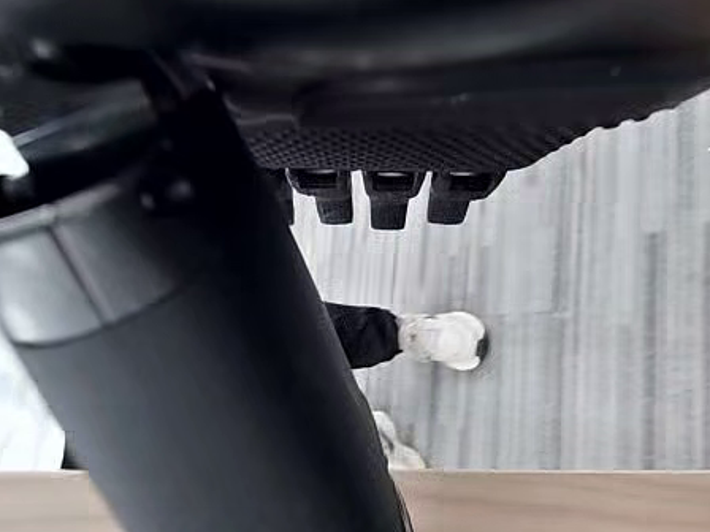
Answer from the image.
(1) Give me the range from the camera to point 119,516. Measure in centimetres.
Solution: Roughly 6 cm from the viewpoint.
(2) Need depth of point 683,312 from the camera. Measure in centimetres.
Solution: Maybe 69 cm.
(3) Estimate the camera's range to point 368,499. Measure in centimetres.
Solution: The depth is 7 cm.
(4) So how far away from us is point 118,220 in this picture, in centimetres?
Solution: Its depth is about 5 cm.
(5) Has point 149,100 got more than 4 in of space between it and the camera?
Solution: No
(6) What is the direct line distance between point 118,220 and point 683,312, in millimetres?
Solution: Estimated: 816 mm.
